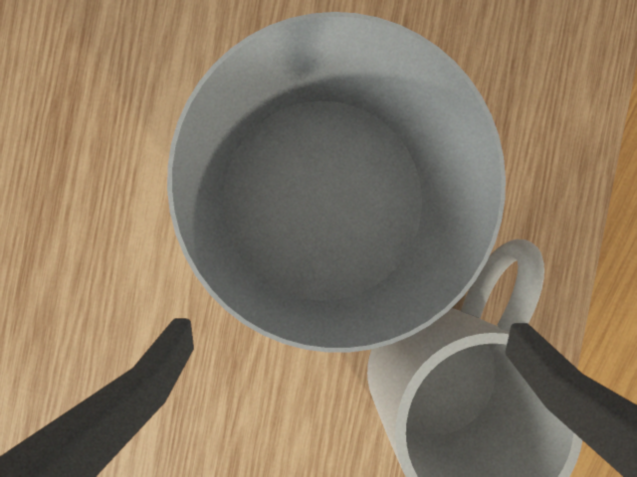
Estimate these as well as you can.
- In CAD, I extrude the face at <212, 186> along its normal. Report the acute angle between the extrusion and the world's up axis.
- 87°
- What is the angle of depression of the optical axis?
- 86°
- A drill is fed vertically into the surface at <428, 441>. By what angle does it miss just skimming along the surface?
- 2°
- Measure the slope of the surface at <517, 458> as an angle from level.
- 89°
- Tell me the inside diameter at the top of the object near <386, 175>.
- 11.3 centimeters
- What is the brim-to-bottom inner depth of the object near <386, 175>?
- 7.3 centimeters
